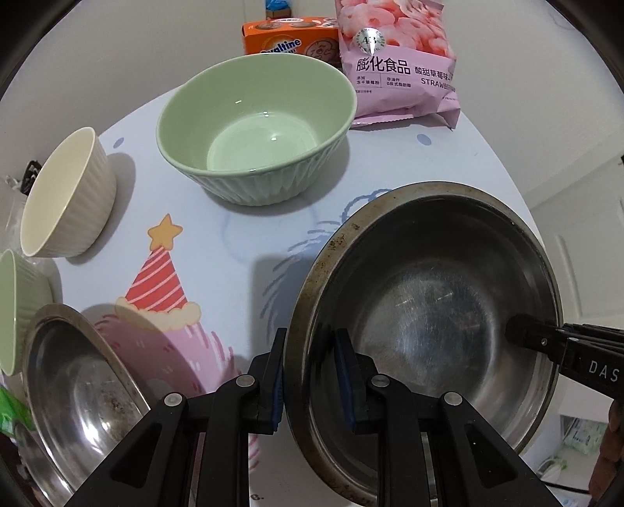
Question: Can you tell how far the large steel bowl at pixel (x=421, y=312) is from the camera in inches? Round it. Return JSON.
Answer: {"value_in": 6}

Question: Relative to pixel (x=323, y=75), how far back does the large green ribbed bowl at pixel (x=257, y=129) sit in inches? Round it. Return JSON.
Answer: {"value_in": 2}

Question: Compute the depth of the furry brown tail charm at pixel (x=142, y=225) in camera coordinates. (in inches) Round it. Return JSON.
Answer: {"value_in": null}

Question: Say the depth of the round white table at pixel (x=233, y=242). (in inches) Round it. Return JSON.
Answer: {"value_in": 6}

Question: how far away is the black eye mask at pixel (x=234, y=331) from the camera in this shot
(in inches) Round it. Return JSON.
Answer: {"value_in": null}

